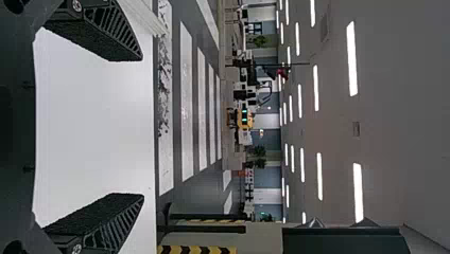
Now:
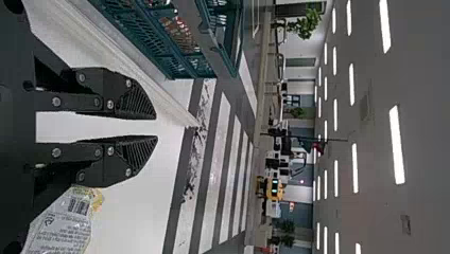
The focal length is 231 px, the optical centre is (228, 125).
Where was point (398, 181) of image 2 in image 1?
[352, 93]
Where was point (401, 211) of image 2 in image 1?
[353, 118]
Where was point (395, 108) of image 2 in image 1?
[351, 25]
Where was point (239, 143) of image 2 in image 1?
[205, 77]
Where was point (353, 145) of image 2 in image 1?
[315, 67]
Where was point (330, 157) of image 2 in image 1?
[294, 82]
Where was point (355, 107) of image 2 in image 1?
[315, 28]
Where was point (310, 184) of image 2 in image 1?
[277, 111]
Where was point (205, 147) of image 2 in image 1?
[172, 82]
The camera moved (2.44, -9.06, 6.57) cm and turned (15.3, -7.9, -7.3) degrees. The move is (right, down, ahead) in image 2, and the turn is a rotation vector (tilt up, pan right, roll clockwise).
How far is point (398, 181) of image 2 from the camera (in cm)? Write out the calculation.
Match in image 1: (352, 93)
Lens distortion: small
Without the rotation = (352, 93) rotated by (-15.3, 7.9, 7.3) degrees = (397, 175)
Parallax in y = 175 - 181 = -6 px, too small to triangulate
Depth by eye ~ 350.1 cm
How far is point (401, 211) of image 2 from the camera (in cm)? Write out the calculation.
Match in image 1: (353, 118)
Lens distortion: small
Without the rotation = (353, 118) rotated by (-15.3, 7.9, 7.3) degrees = (400, 204)
Parallax in y = 204 - 211 = -7 px, too small to triangulate
Depth by eye ~ 339.8 cm
